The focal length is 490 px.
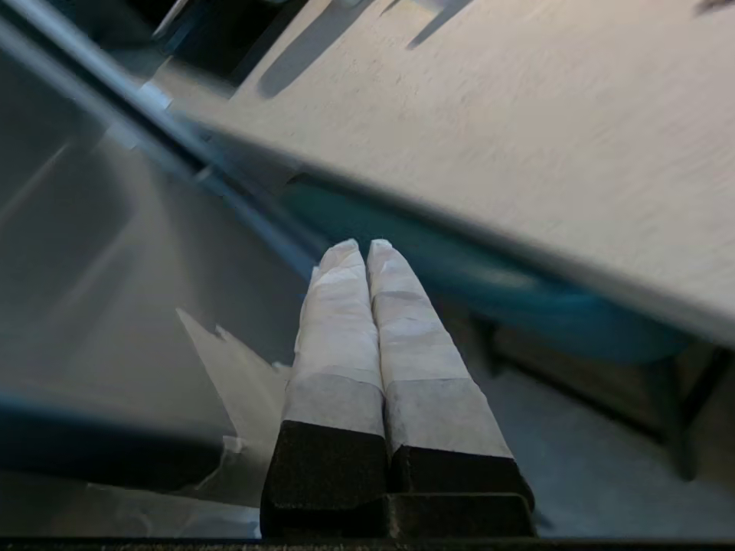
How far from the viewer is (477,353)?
4.038ft

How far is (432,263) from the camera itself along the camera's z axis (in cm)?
38.6

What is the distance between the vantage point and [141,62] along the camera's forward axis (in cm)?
75.1

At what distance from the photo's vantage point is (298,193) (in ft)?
1.72

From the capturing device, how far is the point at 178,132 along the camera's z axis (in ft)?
2.12
